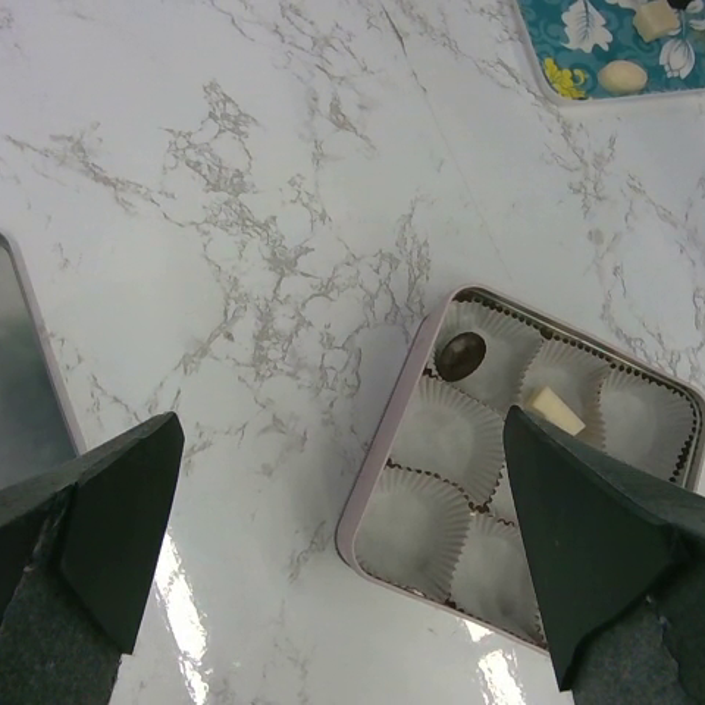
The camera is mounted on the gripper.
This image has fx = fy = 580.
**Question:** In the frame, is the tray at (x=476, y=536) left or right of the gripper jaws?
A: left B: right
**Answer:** B

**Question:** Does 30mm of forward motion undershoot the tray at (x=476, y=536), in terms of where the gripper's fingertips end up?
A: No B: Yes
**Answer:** B

